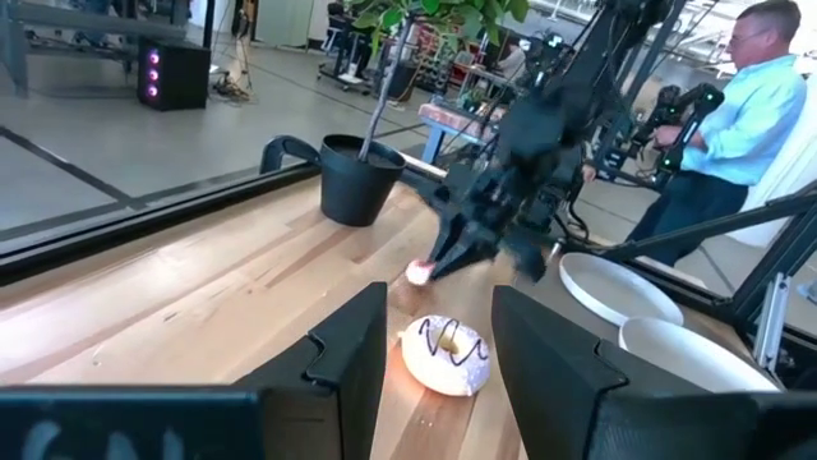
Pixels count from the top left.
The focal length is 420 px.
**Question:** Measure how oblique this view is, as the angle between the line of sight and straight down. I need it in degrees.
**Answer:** 66 deg

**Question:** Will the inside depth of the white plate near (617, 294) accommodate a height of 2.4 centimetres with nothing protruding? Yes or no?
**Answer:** No

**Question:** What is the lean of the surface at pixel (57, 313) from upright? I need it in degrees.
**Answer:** 90 deg

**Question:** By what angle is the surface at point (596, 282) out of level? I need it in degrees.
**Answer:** 1 deg

